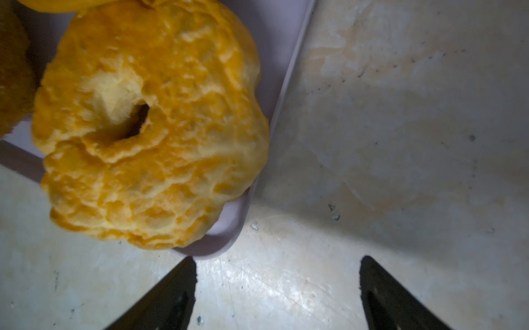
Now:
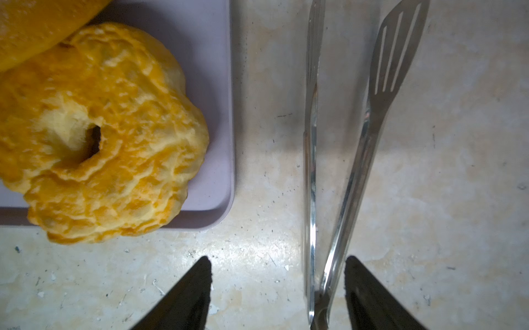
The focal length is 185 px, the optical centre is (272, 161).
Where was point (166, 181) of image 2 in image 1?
moved
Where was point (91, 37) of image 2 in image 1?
moved
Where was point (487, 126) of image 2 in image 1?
out of view
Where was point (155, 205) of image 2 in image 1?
moved
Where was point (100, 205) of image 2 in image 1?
moved
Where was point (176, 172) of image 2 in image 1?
moved
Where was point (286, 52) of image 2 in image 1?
out of view
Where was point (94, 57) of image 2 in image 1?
moved
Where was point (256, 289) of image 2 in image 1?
out of view
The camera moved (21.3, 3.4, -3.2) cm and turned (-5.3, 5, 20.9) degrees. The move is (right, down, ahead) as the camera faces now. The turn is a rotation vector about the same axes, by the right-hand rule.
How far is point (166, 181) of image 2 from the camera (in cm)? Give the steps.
Match in image 1: it moved, so can't triangulate
Estimated depth ~ 12.4 cm
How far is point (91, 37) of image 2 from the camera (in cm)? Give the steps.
Match in image 1: it moved, so can't triangulate
Estimated depth ~ 10.7 cm
